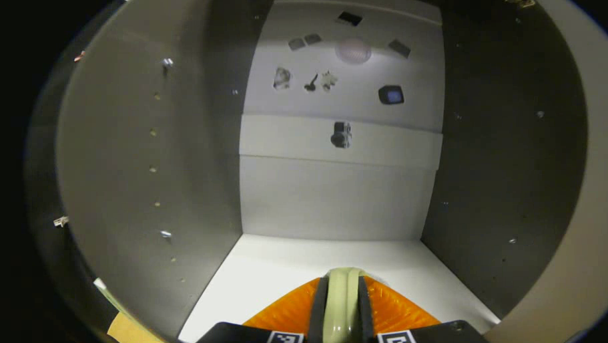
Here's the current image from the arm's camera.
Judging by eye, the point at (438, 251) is 11.6 inches from the camera.
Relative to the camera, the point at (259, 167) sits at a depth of 14.1 inches.
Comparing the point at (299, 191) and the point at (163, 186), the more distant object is the point at (299, 191).
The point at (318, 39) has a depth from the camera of 12.5 inches.
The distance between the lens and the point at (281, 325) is 2.9 inches.
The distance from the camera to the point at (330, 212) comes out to 14.4 inches.
